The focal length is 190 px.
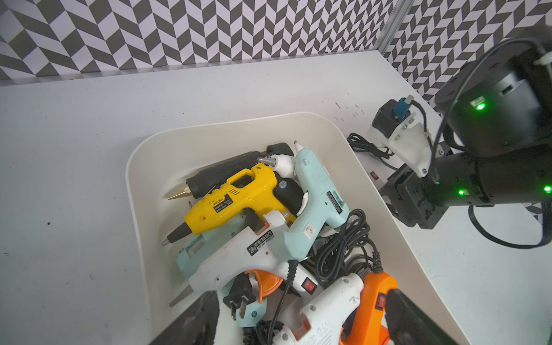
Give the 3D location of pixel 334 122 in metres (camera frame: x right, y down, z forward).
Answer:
(0.098, -0.119, 0.413)

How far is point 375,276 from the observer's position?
20.3cm

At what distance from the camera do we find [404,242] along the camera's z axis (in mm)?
227

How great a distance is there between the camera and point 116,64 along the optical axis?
0.327 m

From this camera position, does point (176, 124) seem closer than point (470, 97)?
No

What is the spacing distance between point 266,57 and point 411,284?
0.506 metres

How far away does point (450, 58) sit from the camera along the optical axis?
541 mm

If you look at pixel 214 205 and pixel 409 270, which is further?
pixel 409 270

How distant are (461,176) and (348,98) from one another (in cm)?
33.1

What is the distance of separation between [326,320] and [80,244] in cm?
26.3

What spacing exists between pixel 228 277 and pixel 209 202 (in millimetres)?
73

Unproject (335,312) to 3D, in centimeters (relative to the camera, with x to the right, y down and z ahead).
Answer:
(4.3, 11.4, 18.1)

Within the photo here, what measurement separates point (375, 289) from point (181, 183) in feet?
0.848

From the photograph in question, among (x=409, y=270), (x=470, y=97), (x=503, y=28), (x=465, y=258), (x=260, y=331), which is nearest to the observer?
(x=470, y=97)

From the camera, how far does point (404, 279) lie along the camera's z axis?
237 millimetres

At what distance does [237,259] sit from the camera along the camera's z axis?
18.4 cm

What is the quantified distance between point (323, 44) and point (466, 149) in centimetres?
48.6

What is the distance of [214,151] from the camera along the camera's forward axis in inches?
10.31

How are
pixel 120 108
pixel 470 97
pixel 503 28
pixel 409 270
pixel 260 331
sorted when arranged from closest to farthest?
pixel 470 97, pixel 260 331, pixel 409 270, pixel 120 108, pixel 503 28

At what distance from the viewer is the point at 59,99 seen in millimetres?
272

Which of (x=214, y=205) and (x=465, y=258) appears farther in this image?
(x=465, y=258)

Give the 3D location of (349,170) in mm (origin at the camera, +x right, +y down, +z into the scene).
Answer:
(87, -15, 276)

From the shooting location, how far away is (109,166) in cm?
24.9
